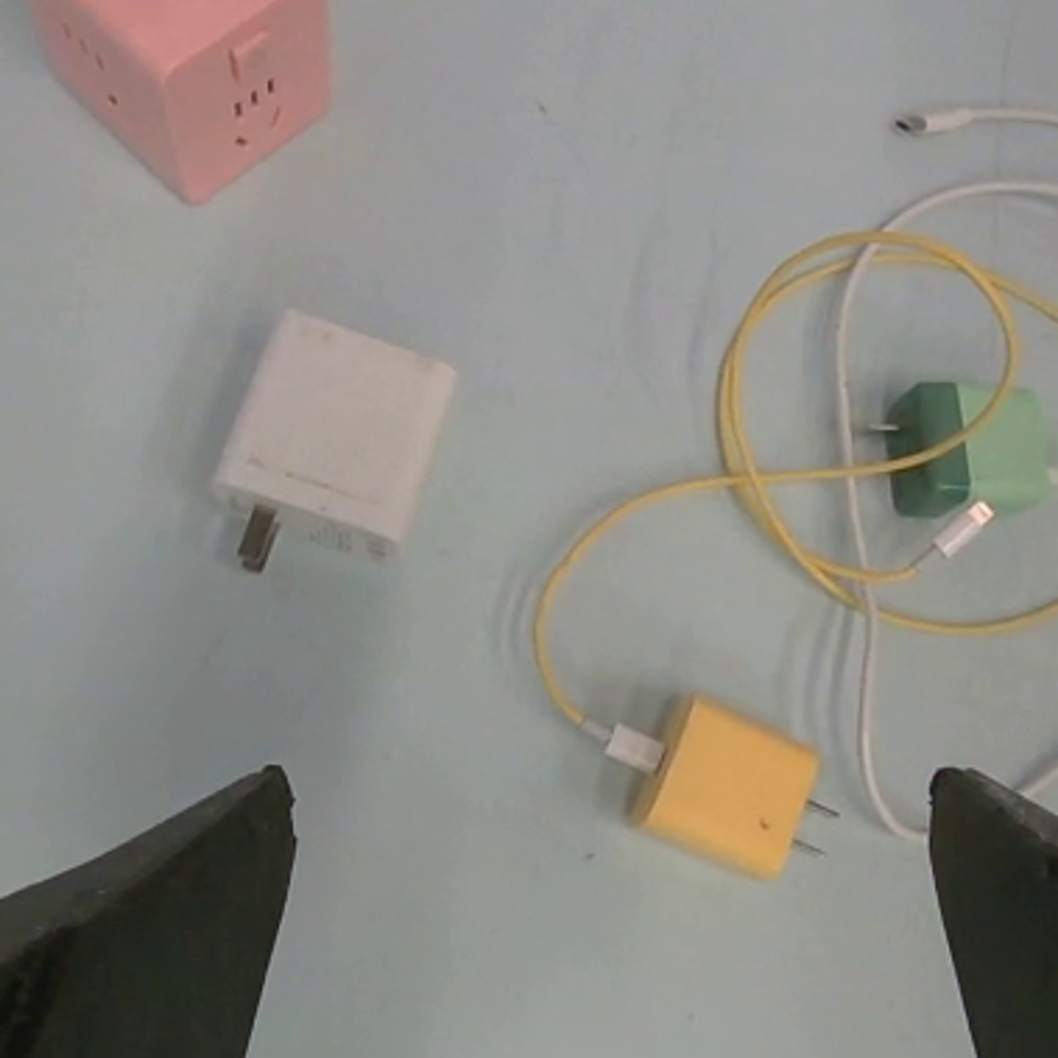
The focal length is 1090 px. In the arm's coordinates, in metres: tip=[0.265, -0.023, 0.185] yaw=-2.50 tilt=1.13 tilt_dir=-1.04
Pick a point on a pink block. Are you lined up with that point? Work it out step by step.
Pink block: at (205, 76)
Going straight down, the gripper lands at: (482, 866)
Error right in the image ≈ -0.084 m
Error up in the image ≈ 0.206 m
Image right, in the arm's axes = (cos(yaw), sin(yaw)) = (cos(-2.50), sin(-2.50)) = (-0.801, -0.598)
Image up, in the arm's axes = (-sin(yaw), cos(yaw)) = (0.598, -0.801)
Move = error right × image right + error up × image up = -0.084 × (-0.801, -0.598) + 0.206 × (0.598, -0.801) = (0.190, -0.115) m
Goal = tip + move = (0.265, -0.023) + (0.190, -0.115) = (0.455, -0.138) m
Distance to move = √(0.190² + (-0.115)²) = 0.222 m
Lined up (within 0.02 m)? 0.222 ≥ 0.02, so no
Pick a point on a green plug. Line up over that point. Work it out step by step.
Green plug: at (997, 467)
Going straight down, the gripper lands at: (482, 866)
Error right in the image ≈ 0.161 m
Error up in the image ≈ 0.125 m
Image right, in the arm's axes = (cos(yaw), sin(yaw)) = (cos(-2.50), sin(-2.50)) = (-0.801, -0.598)
Image up, in the arm's axes = (-sin(yaw), cos(yaw)) = (0.598, -0.801)
Move = error right × image right + error up × image up = 0.161 × (-0.801, -0.598) + 0.125 × (0.598, -0.801) = (-0.054, -0.196) m
Goal = tip + move = (0.265, -0.023) + (-0.054, -0.196) = (0.211, -0.219) m
Distance to move = √((-0.054)² + (-0.196)²) = 0.203 m
Already lined up (within 0.02 m)? 0.203 ≥ 0.02, so no
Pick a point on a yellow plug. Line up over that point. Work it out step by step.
Yellow plug: at (732, 783)
Going straight down, the gripper lands at: (482, 866)
Error right in the image ≈ 0.068 m
Error up in the image ≈ 0.022 m
Image right, in the arm's axes = (cos(yaw), sin(yaw)) = (cos(-2.50), sin(-2.50)) = (-0.801, -0.598)
Image up, in the arm's axes = (-sin(yaw), cos(yaw)) = (0.598, -0.801)
Move = error right × image right + error up × image up = 0.068 × (-0.801, -0.598) + 0.022 × (0.598, -0.801) = (-0.041, -0.058) m
Goal = tip + move = (0.265, -0.023) + (-0.041, -0.058) = (0.224, -0.081) m
Distance to move = √((-0.041)² + (-0.058)²) = 0.071 m
Already lined up (within 0.02 m)? 0.071 ≥ 0.02, so no
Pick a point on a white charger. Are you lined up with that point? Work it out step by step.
White charger: at (341, 420)
Going straight down, the gripper lands at: (482, 866)
Error right in the image ≈ -0.044 m
Error up in the image ≈ 0.119 m
Image right, in the arm's axes = (cos(yaw), sin(yaw)) = (cos(-2.50), sin(-2.50)) = (-0.801, -0.598)
Image up, in the arm's axes = (-sin(yaw), cos(yaw)) = (0.598, -0.801)
Move = error right × image right + error up × image up = -0.044 × (-0.801, -0.598) + 0.119 × (0.598, -0.801) = (0.106, -0.069) m
Goal = tip + move = (0.265, -0.023) + (0.106, -0.069) = (0.371, -0.092) m
Distance to move = √(0.106² + (-0.069)²) = 0.126 m
Lined up (within 0.02 m)? 0.126 ≥ 0.02, so no
